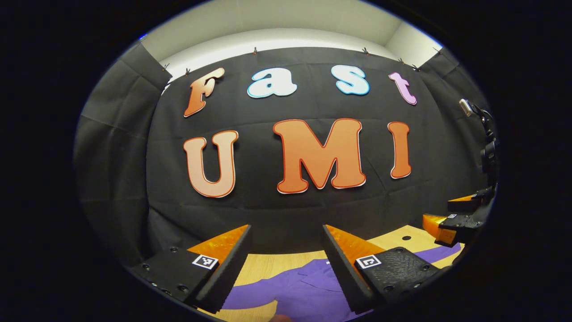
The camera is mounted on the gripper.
distance from the spot at (309, 198) to the pale wooden desk near (277, 264) (centimeters): 40.2
the pale wooden desk near (277, 264) depth (centimeters): 52.4
lens-to-spot at (309, 198) distance (centimeters): 57.9
the spot at (216, 225) z-depth (centimeters): 59.1
real distance the spot at (198, 222) to the spot at (270, 79) (centimeters): 90.5
distance camera to the spot at (373, 182) (centimeters): 52.8
depth at the spot at (286, 267) (centimeters): 48.7
